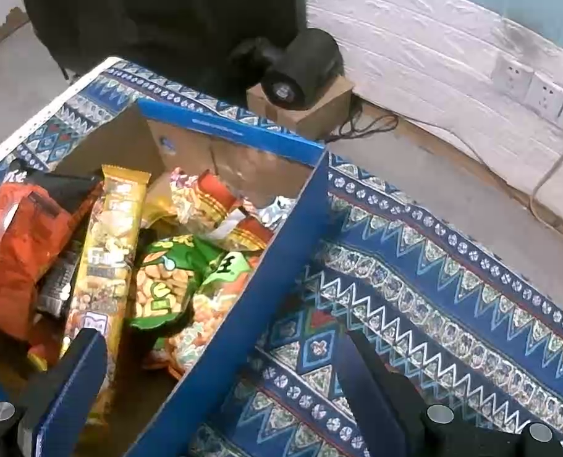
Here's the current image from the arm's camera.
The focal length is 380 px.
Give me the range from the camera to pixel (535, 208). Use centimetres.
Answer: I'd say 80.1 cm.
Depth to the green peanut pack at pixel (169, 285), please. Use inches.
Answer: I'd say 10.6 in.
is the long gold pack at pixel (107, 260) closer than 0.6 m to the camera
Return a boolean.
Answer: true
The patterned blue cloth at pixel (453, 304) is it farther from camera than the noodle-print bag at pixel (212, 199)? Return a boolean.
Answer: true
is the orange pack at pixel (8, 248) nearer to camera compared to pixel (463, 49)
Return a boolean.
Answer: true
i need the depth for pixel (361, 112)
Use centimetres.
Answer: Pixel (361, 112) sits about 100.2 cm away.
